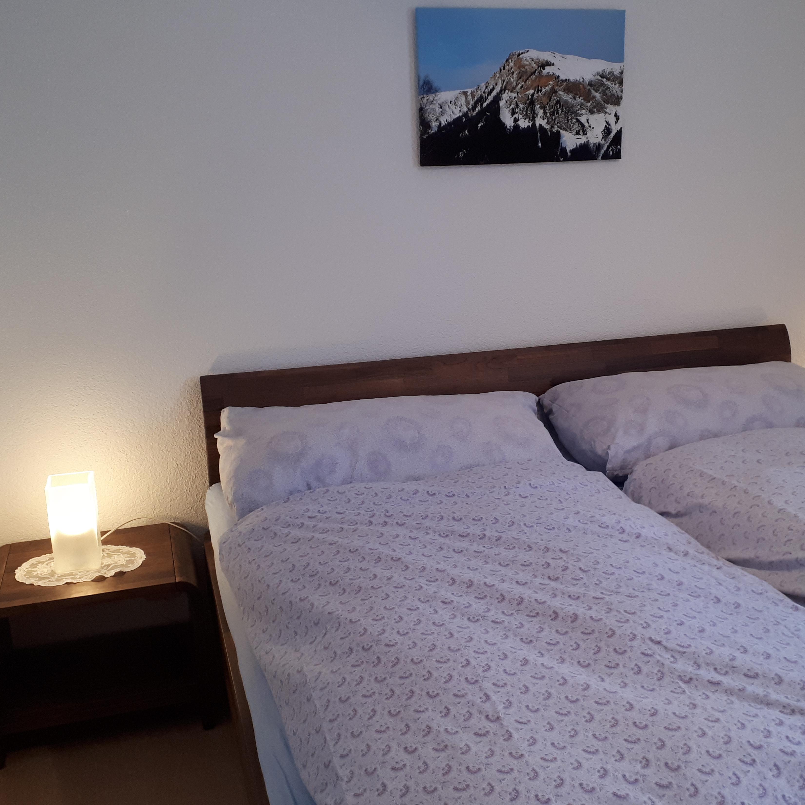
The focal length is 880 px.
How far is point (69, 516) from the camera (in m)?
2.053
